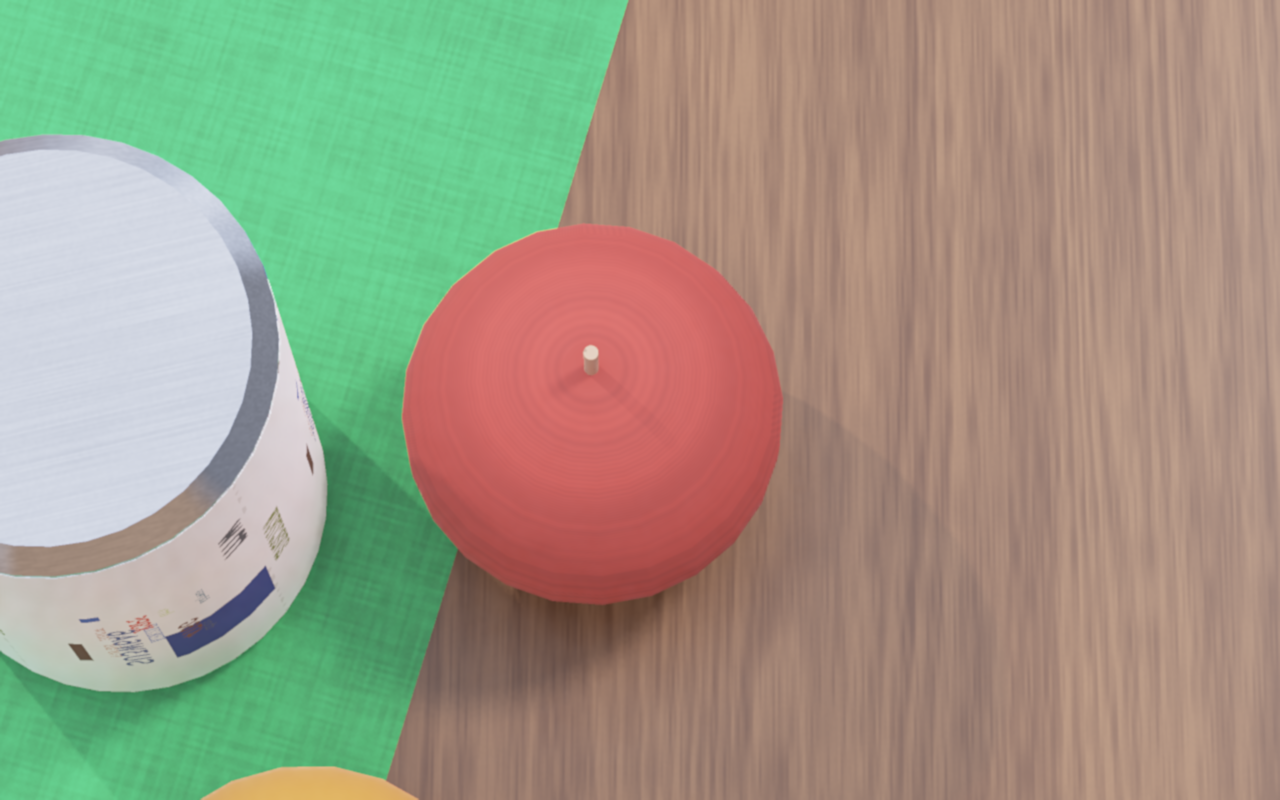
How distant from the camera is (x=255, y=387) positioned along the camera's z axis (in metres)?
0.606

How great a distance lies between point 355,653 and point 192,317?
0.383ft

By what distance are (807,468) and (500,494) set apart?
0.080 m

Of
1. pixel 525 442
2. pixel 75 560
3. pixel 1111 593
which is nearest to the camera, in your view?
pixel 75 560

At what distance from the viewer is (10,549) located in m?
0.598

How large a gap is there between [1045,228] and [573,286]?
0.112 metres

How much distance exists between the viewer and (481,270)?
674 millimetres

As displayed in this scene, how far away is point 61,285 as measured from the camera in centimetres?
60.9

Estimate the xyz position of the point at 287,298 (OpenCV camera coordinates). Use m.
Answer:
(-0.067, -0.019, 0.723)

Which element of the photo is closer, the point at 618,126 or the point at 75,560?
the point at 75,560

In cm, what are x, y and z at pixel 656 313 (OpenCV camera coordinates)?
(0.3, -1.5, 65.9)

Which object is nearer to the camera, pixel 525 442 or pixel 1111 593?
pixel 525 442

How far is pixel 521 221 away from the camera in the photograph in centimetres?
72.7

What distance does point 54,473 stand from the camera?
601 mm

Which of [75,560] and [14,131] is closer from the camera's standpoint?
[75,560]

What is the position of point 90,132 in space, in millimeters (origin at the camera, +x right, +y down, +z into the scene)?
(-106, -52, 731)

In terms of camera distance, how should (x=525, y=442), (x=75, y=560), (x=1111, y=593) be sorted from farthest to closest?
(x=1111, y=593) > (x=525, y=442) > (x=75, y=560)

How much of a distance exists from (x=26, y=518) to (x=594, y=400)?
4.16 inches

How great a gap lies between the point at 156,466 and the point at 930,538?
0.172 metres

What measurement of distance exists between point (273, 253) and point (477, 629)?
83 millimetres

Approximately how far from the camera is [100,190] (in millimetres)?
613

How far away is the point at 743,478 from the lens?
667 millimetres

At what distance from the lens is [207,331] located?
607mm
